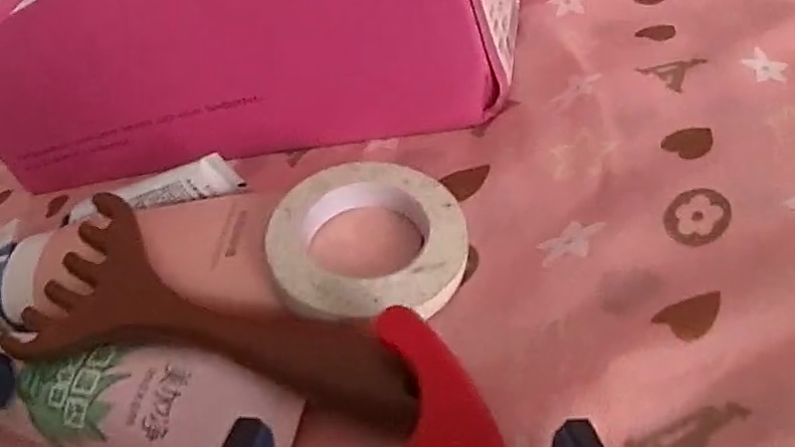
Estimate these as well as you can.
Is the tape roll wider than 4 cm in width? Write 1 for yes and 0 for no. 1
To bring the tape roll over to the brown massage rake, does the robot need to move it down or up in the image? down
